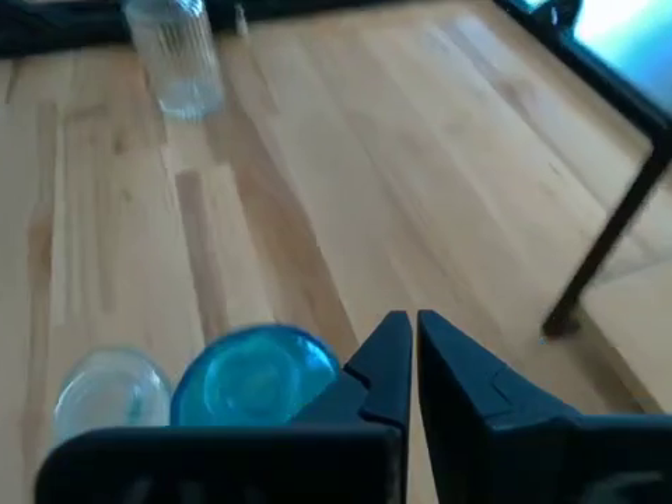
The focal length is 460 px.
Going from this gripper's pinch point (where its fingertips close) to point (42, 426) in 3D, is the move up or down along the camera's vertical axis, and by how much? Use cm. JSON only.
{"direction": "down", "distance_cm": 7.5}

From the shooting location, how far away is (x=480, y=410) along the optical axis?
60mm

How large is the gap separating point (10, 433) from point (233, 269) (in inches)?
5.80

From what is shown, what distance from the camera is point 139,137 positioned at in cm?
40.1

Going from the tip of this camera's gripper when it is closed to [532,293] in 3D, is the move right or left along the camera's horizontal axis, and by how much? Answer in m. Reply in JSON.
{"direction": "right", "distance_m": 0.114}

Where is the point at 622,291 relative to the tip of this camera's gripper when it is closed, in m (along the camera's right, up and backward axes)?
(0.144, -0.004, -0.138)

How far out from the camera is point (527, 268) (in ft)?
1.019

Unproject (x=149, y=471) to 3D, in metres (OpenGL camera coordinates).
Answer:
(-0.015, -0.017, -0.036)

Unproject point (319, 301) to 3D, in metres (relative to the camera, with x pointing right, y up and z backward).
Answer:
(-0.010, -0.032, -0.298)

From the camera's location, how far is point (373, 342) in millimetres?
85

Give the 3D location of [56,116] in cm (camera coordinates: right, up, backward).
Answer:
(-24.6, 11.9, -41.9)

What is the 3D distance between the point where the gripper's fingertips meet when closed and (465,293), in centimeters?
20.3

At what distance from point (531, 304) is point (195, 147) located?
29.3 cm

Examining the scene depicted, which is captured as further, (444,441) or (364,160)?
(364,160)

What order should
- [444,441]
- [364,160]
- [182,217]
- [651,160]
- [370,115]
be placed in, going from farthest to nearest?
[370,115] → [364,160] → [182,217] → [651,160] → [444,441]

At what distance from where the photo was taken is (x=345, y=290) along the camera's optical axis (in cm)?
30.3

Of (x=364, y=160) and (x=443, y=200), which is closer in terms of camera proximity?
(x=443, y=200)

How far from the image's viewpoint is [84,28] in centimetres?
47.9

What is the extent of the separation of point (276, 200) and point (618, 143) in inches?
12.07

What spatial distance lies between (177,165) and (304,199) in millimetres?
111

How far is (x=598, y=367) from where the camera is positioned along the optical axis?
0.869ft

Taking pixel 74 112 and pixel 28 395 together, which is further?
pixel 74 112

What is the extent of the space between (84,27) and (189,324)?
1.215 ft

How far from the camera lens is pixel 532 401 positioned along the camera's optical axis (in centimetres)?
6.1

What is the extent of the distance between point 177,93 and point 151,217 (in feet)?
0.420

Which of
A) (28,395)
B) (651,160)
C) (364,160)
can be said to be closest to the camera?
(651,160)

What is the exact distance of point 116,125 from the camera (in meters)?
0.411
